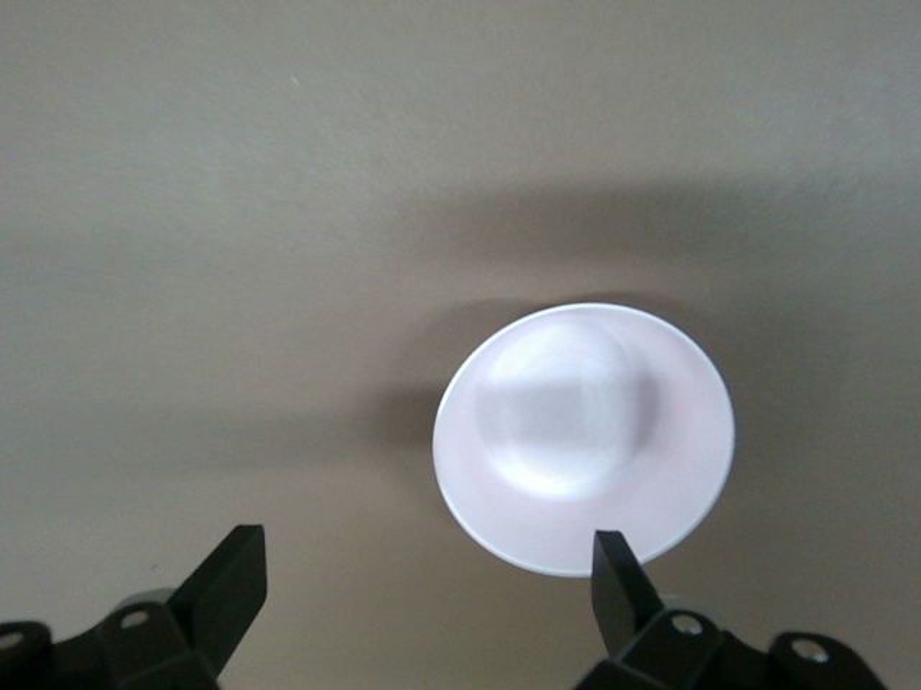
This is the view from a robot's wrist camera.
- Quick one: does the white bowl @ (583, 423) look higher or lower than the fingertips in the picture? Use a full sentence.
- In the picture, the white bowl @ (583, 423) appears higher than the fingertips.
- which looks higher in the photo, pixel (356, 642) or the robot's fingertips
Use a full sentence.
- In the photo, the robot's fingertips appear higher than pixel (356, 642).
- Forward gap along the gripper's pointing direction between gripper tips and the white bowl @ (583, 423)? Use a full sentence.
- Only counting the approach direction, the white bowl @ (583, 423) is forward of the fingertip plane by 0.100 metres.
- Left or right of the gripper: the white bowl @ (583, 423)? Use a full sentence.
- Relative to the gripper, the white bowl @ (583, 423) is on the right.
